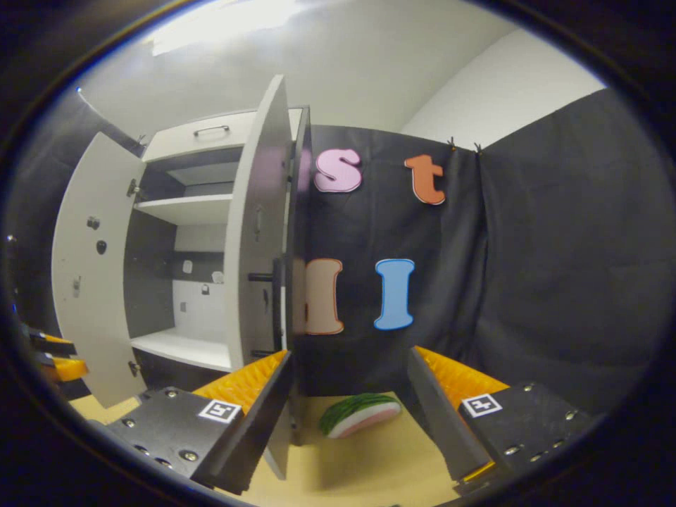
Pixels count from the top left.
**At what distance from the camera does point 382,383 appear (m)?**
0.792 metres

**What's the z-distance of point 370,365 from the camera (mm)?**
797 millimetres

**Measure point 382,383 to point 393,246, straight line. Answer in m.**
0.653 metres

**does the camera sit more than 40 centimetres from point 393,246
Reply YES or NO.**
YES

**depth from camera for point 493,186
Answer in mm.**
836 millimetres

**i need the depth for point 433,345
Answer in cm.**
82.4 centimetres

